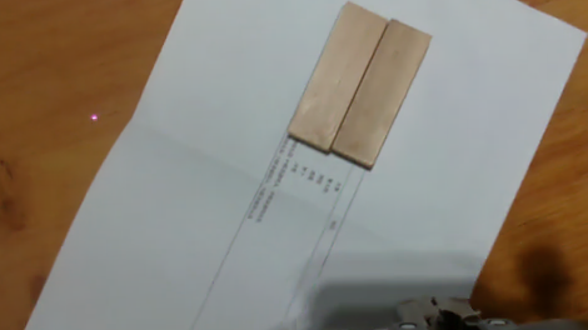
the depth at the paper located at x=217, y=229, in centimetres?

31.3 centimetres

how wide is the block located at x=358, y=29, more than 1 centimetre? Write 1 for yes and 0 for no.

1

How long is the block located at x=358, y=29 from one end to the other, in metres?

0.076 metres

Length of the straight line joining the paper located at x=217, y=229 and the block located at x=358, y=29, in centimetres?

13.3 centimetres

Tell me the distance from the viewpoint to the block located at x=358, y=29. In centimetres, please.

30.0 centimetres

